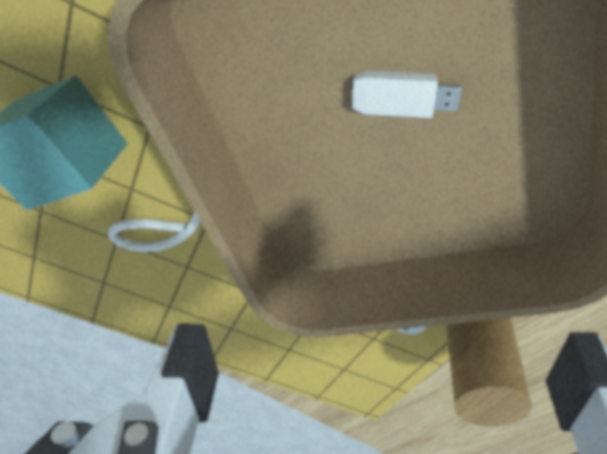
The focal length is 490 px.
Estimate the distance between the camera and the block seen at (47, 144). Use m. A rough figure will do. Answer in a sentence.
Seen from the camera, the block seen at (47, 144) lies at a depth of 0.23 m.

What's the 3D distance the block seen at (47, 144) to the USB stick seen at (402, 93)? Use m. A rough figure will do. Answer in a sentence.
Measured point to point, the block seen at (47, 144) and the USB stick seen at (402, 93) are 0.17 m apart.

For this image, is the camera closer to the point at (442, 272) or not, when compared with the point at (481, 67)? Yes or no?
no

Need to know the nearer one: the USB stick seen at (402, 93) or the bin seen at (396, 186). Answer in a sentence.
Looking at the USB stick seen at (402, 93) and the bin seen at (396, 186), the camera sits closer to the USB stick.

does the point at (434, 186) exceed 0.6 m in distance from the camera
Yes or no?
no

